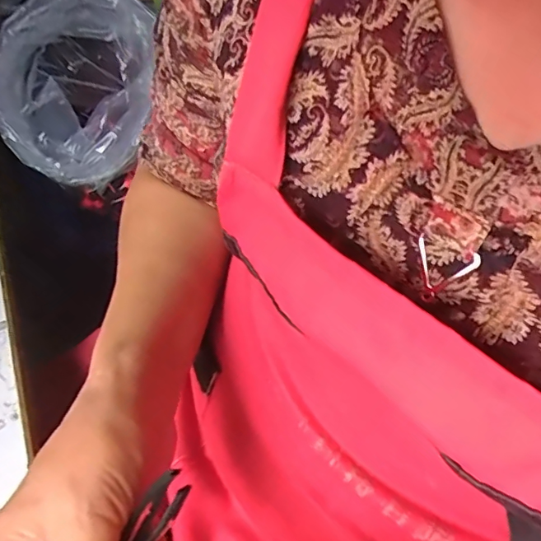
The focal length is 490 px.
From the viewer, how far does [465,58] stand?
0.571 ft

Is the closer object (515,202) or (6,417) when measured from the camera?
(515,202)

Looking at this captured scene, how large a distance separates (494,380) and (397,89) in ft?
0.36

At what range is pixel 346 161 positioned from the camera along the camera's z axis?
20.0 cm

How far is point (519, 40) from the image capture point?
0.16 m

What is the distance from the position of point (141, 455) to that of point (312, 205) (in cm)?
13.6

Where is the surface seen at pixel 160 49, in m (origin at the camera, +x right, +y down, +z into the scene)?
(-0.065, -0.130, 0.292)

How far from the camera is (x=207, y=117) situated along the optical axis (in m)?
0.28

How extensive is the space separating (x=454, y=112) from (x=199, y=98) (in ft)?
0.50

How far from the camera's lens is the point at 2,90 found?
0.65 m

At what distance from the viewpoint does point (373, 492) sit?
0.25 metres

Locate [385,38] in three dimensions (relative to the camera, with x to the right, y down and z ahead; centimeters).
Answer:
(4.2, -8.4, 17.7)

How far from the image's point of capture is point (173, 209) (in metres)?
0.36

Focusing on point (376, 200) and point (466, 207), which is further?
point (376, 200)

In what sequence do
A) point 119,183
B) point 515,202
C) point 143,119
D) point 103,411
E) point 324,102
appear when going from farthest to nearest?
point 119,183, point 143,119, point 103,411, point 324,102, point 515,202

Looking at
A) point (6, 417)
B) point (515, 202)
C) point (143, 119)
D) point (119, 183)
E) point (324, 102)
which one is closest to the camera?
point (515, 202)

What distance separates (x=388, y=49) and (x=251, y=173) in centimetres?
7.4

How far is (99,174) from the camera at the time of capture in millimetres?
636

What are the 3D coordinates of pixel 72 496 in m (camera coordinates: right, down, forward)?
(-0.080, 0.091, 0.200)

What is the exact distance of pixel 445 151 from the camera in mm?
175

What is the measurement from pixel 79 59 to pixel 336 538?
714mm

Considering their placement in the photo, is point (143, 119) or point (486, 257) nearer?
point (486, 257)

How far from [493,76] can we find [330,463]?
0.20 m
